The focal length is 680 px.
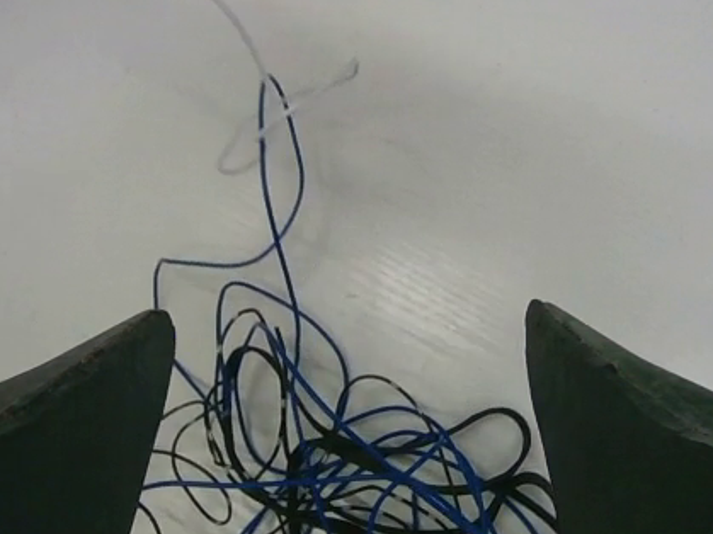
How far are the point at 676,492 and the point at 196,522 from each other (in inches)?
9.39

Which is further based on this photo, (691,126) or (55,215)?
(55,215)

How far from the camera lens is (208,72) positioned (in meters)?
0.330

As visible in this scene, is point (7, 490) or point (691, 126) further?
point (691, 126)

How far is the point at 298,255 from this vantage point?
0.964 ft

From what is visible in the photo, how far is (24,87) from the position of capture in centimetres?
35.8

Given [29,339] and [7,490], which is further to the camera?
[29,339]

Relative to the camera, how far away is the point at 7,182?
13.60 inches

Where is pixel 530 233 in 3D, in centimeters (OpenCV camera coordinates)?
(7.0, -1.4, 27.0)

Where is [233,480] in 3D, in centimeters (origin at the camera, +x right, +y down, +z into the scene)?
(-4.9, 8.6, 27.6)

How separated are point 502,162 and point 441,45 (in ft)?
0.212

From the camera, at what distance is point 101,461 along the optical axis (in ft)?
0.364

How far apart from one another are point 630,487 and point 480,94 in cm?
22.6

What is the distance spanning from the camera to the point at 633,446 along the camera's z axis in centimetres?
8.8

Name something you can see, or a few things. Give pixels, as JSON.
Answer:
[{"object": "blue cable", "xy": [281, 179]}]

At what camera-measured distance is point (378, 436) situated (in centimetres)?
26.4

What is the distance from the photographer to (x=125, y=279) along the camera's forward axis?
0.314 meters

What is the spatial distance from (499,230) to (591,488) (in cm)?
17.6
